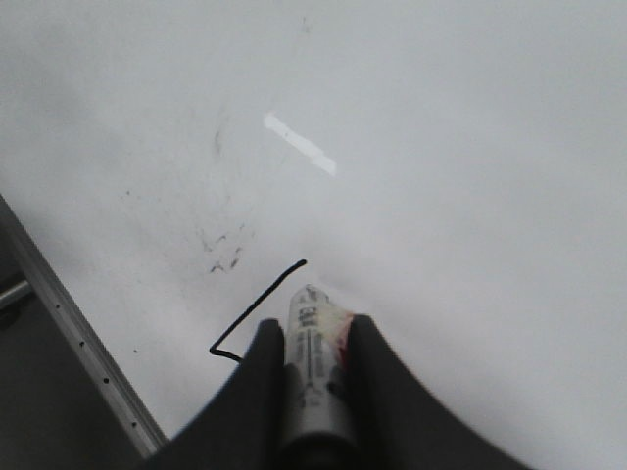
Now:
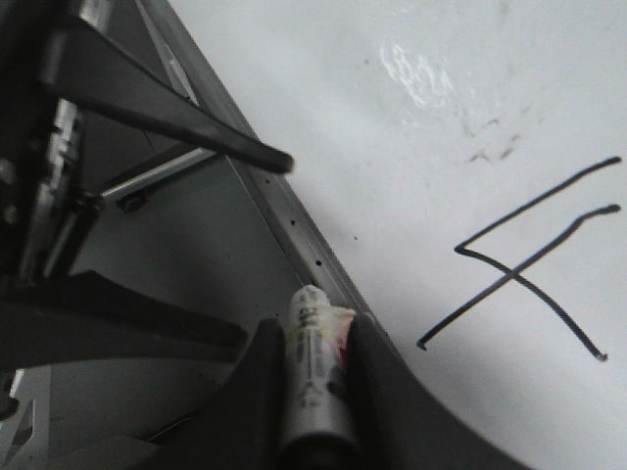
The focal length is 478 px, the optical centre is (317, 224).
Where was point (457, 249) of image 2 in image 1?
[211, 350]
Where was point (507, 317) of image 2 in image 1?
hidden
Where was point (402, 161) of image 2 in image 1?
[163, 276]
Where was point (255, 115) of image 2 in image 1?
[44, 243]
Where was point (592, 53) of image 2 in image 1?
[276, 181]
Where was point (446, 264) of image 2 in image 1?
[205, 366]
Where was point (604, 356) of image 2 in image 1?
hidden
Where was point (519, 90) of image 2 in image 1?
[235, 212]
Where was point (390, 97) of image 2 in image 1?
[149, 221]
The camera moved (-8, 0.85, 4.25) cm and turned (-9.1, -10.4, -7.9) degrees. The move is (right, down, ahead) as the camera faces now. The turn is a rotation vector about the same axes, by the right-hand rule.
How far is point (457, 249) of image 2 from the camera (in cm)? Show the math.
Match in image 1: (211, 350)
Lens distortion: small
Corrected for the turn = (211, 350) rotated by (9.1, 10.4, 7.9) degrees = (291, 260)
Parallax in x = 291 - 457 = -166 px
Pixels from centre = 291 - 317 = -26 px
Depth = (focal length * move right - pixels from centre * move ahead) / parallax = (478 * (-8) - (-26) * 4.25) / (-166) = (-3824 - (-110.5)) / (-166) = -3713.5 / (-166) = 22.4 cm
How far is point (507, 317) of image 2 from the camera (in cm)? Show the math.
Match in image 1: hidden, so can't triangulate
Depth by eye: about 21.1 cm
